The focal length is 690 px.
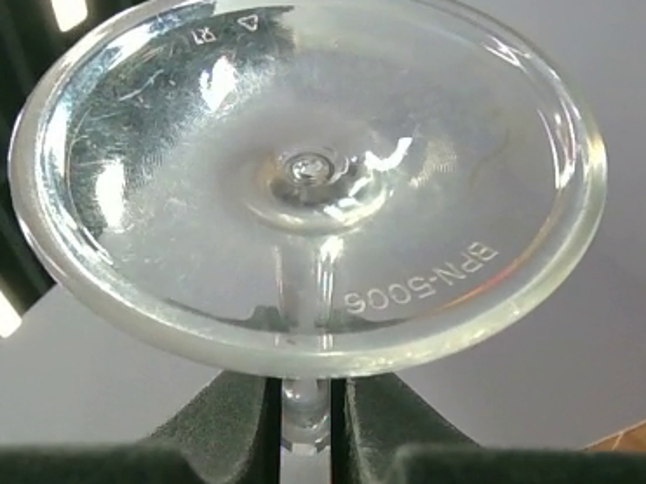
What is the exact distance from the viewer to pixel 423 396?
903 millimetres

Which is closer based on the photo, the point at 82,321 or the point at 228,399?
the point at 228,399

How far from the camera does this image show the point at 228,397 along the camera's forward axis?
95 millimetres

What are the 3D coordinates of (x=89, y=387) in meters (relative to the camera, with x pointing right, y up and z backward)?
(-0.302, -0.188, -0.877)

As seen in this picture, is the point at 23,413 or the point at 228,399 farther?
the point at 23,413

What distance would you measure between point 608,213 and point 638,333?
0.584ft

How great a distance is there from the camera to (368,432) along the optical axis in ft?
0.263

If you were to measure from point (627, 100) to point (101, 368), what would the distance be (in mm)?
729

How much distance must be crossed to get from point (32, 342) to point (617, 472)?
95.6 cm

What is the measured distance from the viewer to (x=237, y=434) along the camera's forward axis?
82 mm

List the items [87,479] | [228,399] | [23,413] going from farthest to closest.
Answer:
[23,413] > [228,399] > [87,479]

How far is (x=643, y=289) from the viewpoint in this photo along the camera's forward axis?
99.5 cm

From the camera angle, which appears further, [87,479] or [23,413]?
[23,413]

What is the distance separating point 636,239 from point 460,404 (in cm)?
33.6

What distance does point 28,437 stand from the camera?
2.778ft

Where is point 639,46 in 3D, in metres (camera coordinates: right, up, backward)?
(0.341, 0.211, -0.738)

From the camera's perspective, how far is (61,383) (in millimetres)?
876

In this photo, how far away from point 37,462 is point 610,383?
1.005 m

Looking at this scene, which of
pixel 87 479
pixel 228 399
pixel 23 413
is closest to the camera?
pixel 87 479

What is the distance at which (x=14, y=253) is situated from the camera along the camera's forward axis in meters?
2.937

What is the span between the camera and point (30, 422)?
0.855m

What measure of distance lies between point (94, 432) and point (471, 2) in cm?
71.4

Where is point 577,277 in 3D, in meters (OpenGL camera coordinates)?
(0.368, -0.052, -0.991)
